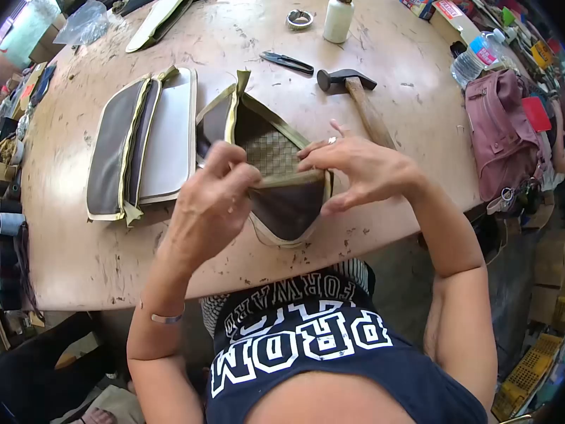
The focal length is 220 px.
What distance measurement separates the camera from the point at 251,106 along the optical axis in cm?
24.5

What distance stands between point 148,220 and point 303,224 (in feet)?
0.742

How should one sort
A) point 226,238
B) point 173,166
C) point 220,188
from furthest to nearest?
point 173,166 > point 226,238 > point 220,188

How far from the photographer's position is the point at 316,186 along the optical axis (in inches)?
9.20

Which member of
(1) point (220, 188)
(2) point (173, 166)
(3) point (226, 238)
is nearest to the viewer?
(1) point (220, 188)

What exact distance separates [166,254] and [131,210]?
0.107m

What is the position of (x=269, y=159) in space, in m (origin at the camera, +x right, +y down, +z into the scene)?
(-0.017, -0.070, 0.284)

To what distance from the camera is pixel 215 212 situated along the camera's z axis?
0.163 metres

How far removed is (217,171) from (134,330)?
0.693 ft

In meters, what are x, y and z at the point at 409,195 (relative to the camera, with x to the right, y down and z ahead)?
(0.132, -0.017, 0.196)

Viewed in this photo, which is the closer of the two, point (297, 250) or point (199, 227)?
point (199, 227)

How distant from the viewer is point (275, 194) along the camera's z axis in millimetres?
253

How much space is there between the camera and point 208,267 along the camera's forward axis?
0.273m

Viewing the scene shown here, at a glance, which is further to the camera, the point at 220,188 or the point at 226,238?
the point at 226,238

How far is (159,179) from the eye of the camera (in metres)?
0.263

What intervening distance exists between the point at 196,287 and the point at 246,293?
4.35 inches

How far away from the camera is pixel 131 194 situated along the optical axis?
23.6cm

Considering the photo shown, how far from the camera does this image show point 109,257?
0.896 ft

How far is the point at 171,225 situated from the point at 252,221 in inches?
4.57

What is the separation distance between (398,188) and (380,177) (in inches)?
0.90

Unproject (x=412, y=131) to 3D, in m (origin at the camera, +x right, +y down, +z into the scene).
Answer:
(0.215, -0.133, 0.294)

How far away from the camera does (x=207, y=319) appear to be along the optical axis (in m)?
0.405

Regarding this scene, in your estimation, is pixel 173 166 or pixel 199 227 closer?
pixel 199 227
